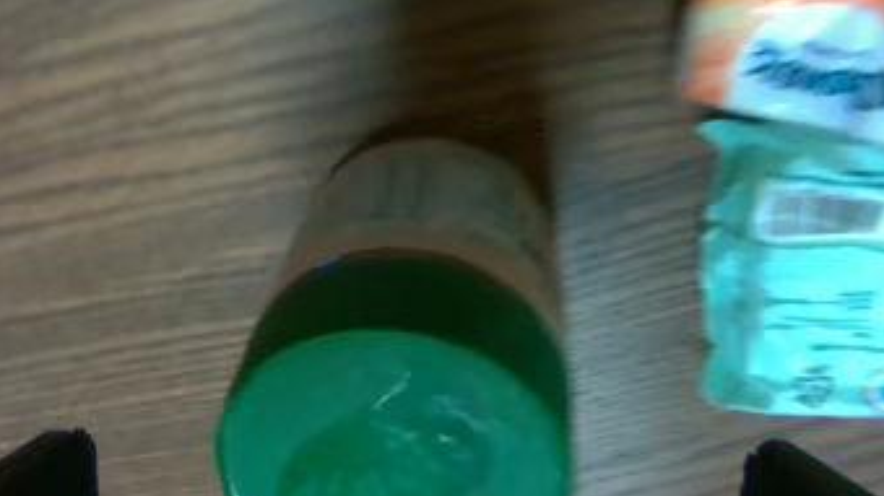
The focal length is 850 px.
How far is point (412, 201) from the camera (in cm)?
17.6
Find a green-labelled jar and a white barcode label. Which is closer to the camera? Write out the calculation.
Green-labelled jar: pixel (393, 429), depth ≈ 14.5 cm
White barcode label: pixel (804, 211), depth ≈ 19.3 cm
Compare the depths: 14.5 < 19.3
Answer: green-labelled jar
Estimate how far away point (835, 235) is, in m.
0.193
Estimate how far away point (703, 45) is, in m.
0.174
